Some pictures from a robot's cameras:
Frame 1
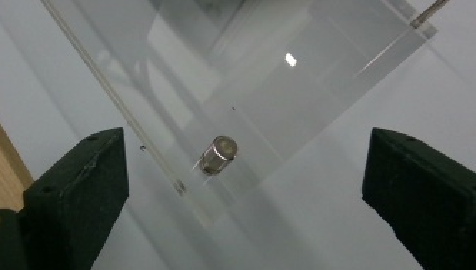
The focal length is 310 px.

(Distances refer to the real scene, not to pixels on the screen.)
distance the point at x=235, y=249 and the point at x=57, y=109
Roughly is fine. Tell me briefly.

It's about 9 centimeters.

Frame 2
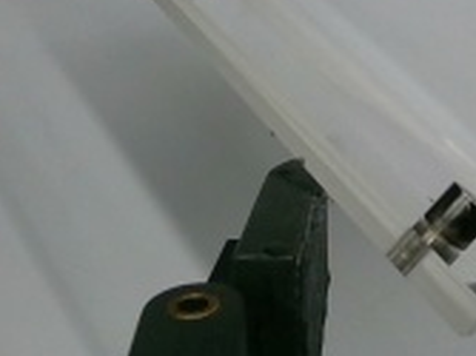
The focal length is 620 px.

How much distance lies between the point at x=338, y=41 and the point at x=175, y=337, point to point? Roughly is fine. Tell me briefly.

Close to 33 centimeters.

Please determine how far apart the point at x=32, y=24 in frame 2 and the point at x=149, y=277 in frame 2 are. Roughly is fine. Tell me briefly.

They're about 19 centimeters apart.

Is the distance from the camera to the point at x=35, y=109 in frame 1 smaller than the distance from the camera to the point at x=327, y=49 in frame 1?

Yes.

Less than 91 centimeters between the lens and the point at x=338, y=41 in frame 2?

Yes.

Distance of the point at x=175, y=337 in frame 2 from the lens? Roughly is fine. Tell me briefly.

I'd estimate 7 centimeters.

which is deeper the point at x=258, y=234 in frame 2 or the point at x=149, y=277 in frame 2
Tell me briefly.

I'd go with the point at x=149, y=277 in frame 2.

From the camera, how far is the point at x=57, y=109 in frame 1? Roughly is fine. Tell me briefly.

13 centimeters.

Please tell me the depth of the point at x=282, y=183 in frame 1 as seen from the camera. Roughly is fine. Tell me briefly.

It's about 14 centimeters away.

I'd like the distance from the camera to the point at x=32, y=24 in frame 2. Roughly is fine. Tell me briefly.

Roughly 40 centimeters.

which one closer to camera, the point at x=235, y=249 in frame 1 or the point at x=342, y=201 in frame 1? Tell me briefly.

The point at x=235, y=249 in frame 1 is the nearer one.

